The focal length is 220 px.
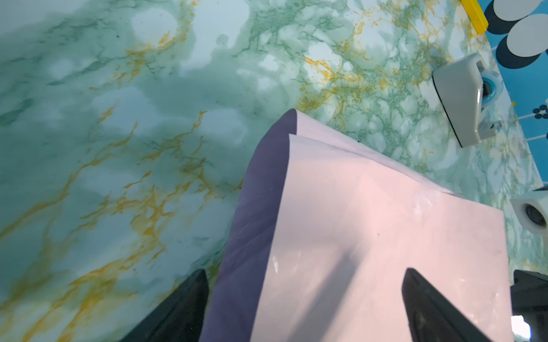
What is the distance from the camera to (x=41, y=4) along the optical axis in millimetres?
138

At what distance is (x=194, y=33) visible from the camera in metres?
0.169

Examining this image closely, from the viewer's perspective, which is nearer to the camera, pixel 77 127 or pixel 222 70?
pixel 77 127

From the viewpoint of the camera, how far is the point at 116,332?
0.135 meters

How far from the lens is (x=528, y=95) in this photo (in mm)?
449

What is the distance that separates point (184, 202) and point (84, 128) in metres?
0.066

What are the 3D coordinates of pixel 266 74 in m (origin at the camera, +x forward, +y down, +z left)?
(0.189, -0.078, 0.005)

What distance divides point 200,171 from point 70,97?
0.256 ft

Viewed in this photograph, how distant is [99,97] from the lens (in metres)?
0.143

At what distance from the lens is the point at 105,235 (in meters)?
0.137

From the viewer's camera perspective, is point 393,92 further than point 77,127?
Yes

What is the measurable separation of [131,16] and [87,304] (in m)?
0.160

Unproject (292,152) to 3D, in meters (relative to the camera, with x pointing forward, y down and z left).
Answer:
(0.101, -0.008, -0.009)

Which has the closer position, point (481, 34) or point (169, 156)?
point (169, 156)

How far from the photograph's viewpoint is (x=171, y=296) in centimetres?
8.3

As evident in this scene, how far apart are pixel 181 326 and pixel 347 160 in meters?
0.091

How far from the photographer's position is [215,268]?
0.513 ft

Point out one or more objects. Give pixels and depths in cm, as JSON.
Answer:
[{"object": "grey tape dispenser", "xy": [462, 101], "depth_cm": 27.6}]
